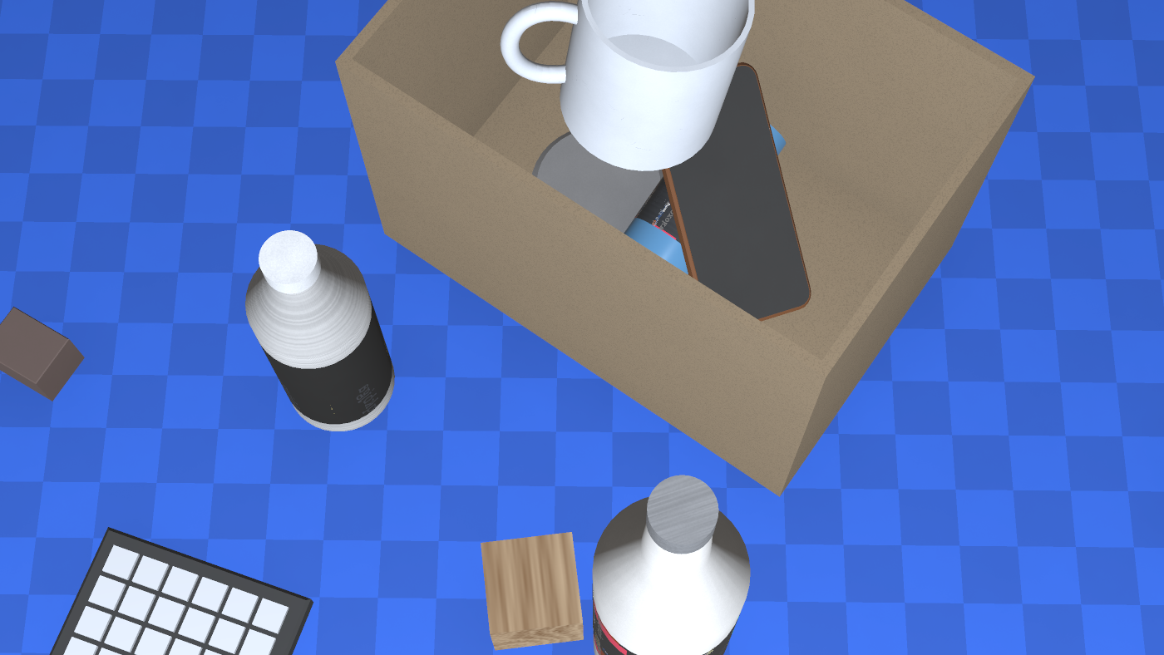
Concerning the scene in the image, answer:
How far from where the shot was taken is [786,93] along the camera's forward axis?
3.402ft

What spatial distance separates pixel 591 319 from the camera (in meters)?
0.97

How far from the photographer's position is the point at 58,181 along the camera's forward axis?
1.10m

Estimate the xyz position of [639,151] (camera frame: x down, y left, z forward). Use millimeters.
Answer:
(-94, -31, 907)

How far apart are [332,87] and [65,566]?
35.1 centimetres

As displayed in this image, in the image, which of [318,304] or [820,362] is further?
[318,304]

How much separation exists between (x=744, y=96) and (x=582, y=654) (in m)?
0.34

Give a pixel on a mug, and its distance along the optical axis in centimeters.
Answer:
[633, 91], 85.7 centimeters

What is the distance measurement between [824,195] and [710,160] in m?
0.15

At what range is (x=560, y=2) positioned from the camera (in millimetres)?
859

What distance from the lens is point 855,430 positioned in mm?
1038

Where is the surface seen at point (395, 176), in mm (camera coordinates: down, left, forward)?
(-86, 107, 976)

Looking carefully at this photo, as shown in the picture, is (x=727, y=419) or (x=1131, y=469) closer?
(x=727, y=419)

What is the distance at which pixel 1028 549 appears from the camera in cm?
101.1

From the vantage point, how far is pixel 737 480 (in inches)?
40.45

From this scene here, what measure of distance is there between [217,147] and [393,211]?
0.497 ft

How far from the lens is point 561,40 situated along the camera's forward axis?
113.2 centimetres
